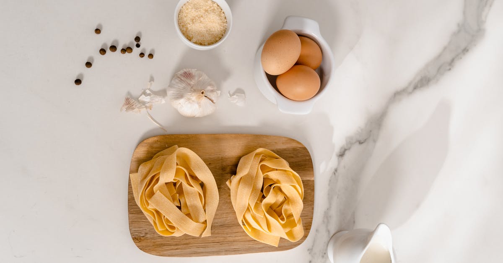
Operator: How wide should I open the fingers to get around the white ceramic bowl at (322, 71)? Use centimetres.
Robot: 9.5 centimetres
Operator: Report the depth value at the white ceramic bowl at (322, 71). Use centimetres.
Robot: 57.8 centimetres
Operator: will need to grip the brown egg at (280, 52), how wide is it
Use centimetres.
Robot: 4.2 centimetres
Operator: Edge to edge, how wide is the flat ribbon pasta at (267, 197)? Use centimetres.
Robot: 9.0 centimetres
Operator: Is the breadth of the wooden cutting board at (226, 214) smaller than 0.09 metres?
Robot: no
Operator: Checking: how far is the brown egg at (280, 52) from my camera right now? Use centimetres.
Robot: 52.4 centimetres
